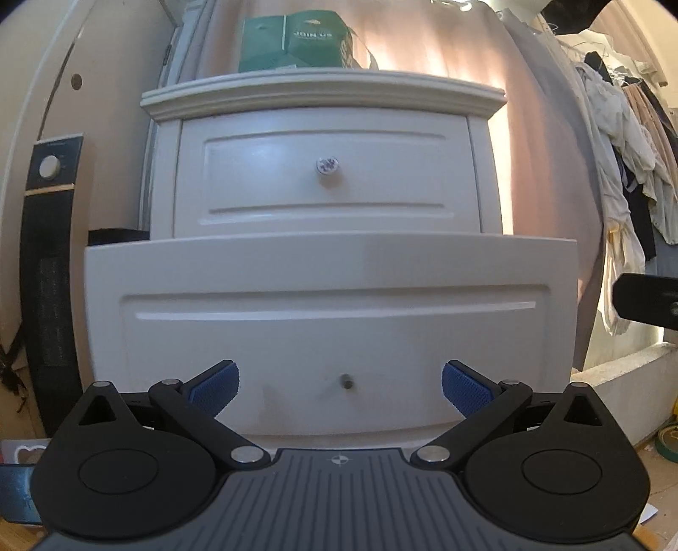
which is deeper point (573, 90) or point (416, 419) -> point (573, 90)
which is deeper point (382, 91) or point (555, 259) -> point (382, 91)
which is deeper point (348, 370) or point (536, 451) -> point (348, 370)
